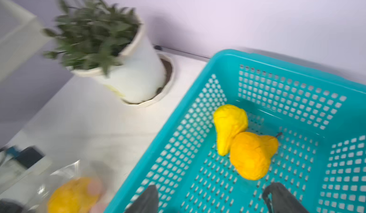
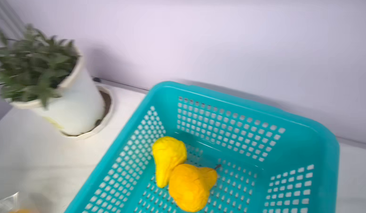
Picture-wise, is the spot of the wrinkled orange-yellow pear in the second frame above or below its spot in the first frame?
below
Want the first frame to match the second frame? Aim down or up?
up
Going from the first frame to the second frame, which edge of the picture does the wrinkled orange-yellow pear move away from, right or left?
right
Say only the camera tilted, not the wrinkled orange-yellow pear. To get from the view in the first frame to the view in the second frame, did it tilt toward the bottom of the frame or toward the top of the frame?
toward the top of the frame
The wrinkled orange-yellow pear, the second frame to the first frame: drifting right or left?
right
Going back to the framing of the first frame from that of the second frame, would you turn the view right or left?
left
